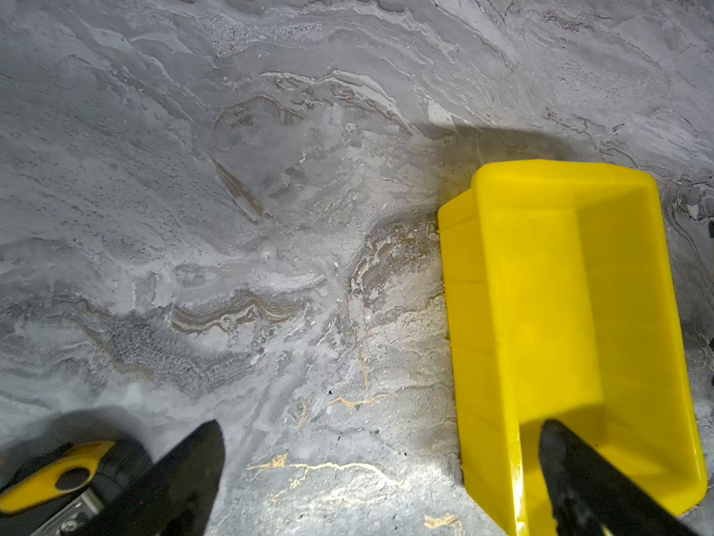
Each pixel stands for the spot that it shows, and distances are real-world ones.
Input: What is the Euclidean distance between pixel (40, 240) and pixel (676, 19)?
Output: 0.721m.
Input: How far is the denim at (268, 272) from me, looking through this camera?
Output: Not in view.
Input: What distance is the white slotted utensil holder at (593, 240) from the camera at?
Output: No white slotted utensil holder in view.
